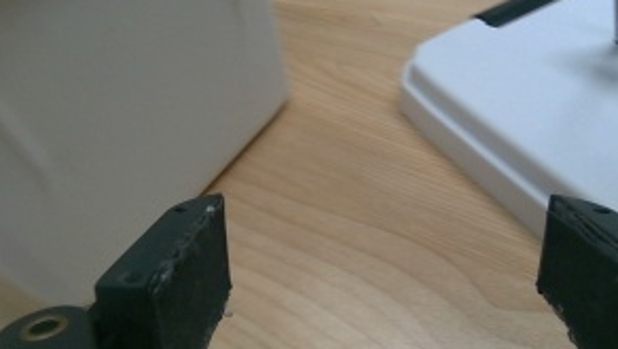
- The spot at pixel <322, 72> to the spot at pixel <434, 326>, how far? Give it in cm.
= 17.2
- Of the spot at pixel <153, 136> and the spot at pixel <322, 72>, is the latter farther from the camera?
= Yes.
- What is the range offset of the spot at pixel <183, 83> behind the spot at pixel <17, 206>? Give it in cm.
= 3.9
- Compute the norm of the vector from the spot at pixel <153, 136> to the spot at pixel <202, 87>. Give it in cm.
= 3.0
- How far away does the spot at pixel <81, 58> sit from the point where this was shot? Give it in cm.
= 14.9
